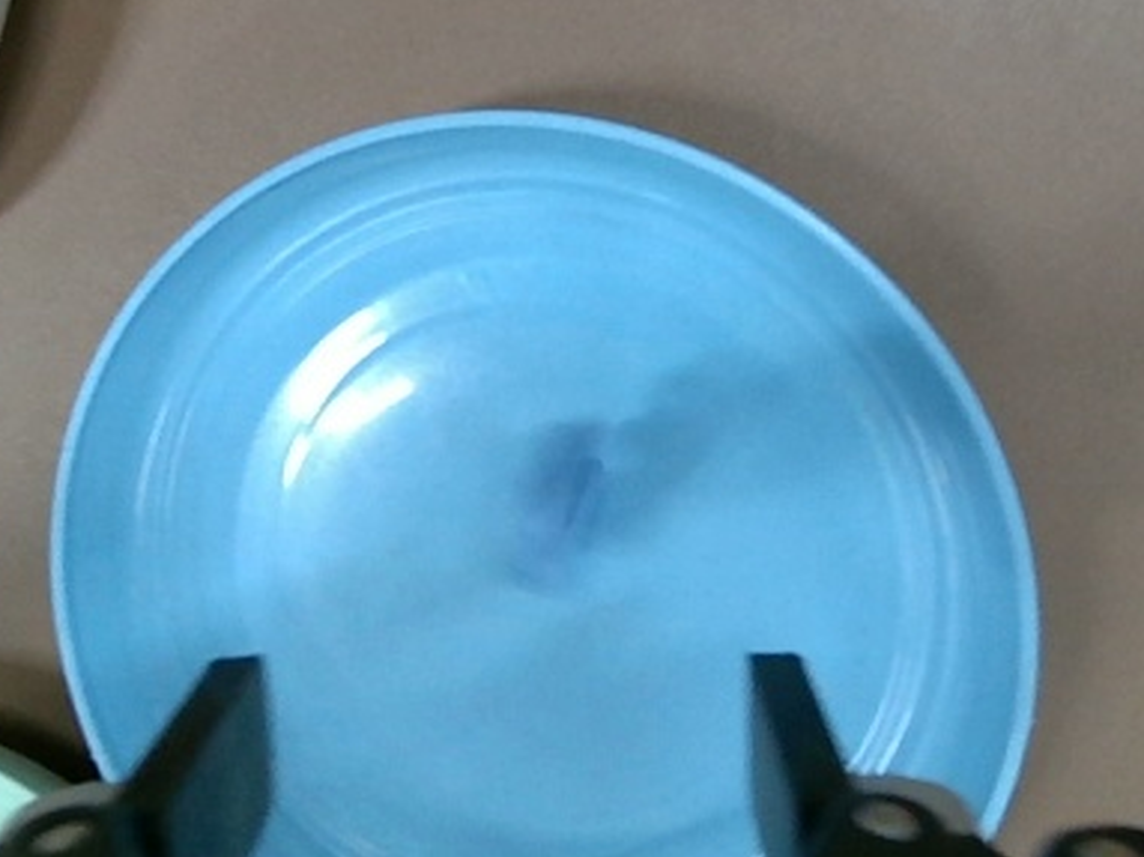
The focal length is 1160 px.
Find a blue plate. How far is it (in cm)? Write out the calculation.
Pixel: (506, 425)
Endpoints: (55, 549), (1029, 549)
Size in pixels = 1029 − 55 = 974 px
True size ≈ 18.1 cm
Depth = focal length × true size / size in pixels = 1160 × 18.1 / 974 = 21.6 cm
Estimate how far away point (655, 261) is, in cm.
21.7
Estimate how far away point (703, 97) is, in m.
0.224
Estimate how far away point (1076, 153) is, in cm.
21.3
